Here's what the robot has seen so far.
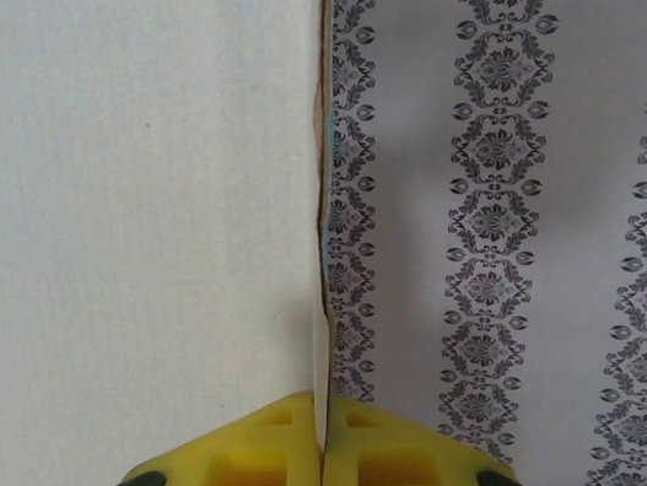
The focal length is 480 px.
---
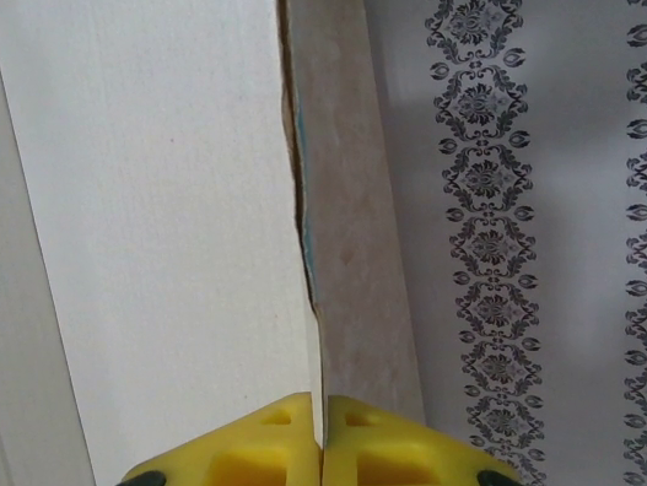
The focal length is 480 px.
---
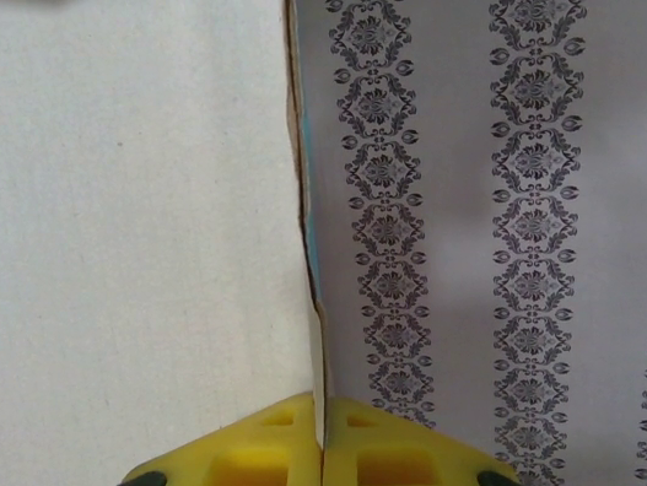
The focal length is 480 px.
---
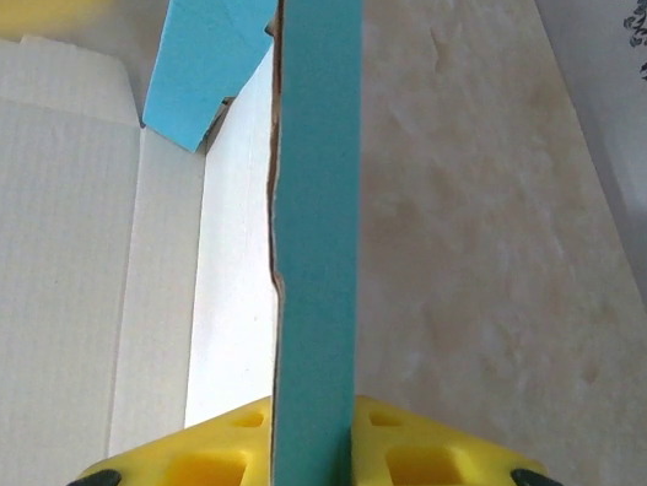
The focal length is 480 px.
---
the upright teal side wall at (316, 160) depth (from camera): 69 millimeters
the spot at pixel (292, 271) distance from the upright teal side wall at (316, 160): 16 millimeters
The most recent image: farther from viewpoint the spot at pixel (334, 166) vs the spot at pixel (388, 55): the spot at pixel (388, 55)
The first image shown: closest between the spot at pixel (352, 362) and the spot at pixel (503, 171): the spot at pixel (503, 171)
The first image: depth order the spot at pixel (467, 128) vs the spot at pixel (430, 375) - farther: the spot at pixel (430, 375)
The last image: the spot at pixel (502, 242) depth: 293 millimeters
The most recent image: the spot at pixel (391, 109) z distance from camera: 266 millimeters
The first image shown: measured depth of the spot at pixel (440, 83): 377 millimeters
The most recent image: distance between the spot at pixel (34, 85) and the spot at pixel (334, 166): 162 millimeters
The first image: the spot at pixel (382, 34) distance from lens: 377 millimeters
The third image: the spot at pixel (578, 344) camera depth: 465 millimeters
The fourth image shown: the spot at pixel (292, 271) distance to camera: 67 millimeters
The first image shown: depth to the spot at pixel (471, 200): 398 millimeters
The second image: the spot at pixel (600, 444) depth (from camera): 421 millimeters
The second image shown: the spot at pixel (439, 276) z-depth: 444 millimeters
